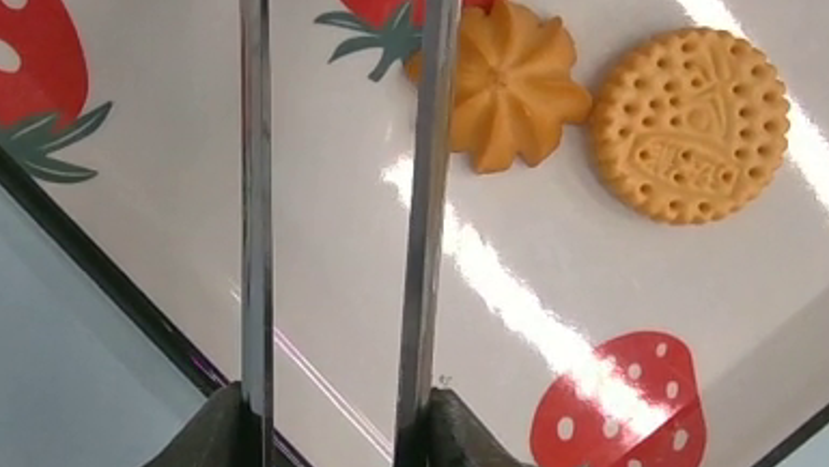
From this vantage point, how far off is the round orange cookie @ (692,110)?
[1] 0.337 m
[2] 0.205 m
2
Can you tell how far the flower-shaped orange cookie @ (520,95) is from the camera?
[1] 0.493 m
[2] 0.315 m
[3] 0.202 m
3
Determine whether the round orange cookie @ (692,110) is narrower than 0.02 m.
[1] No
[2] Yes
1
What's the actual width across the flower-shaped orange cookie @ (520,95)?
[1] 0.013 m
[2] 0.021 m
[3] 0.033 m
3
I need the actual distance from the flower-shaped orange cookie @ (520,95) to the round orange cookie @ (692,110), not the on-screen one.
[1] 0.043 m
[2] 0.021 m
1
